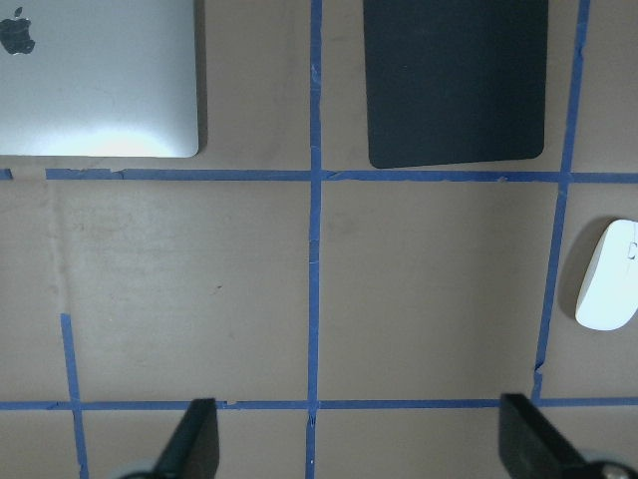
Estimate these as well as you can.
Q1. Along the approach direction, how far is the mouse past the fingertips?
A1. approximately 29.9 cm

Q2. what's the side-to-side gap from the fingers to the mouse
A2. 27.5 cm right

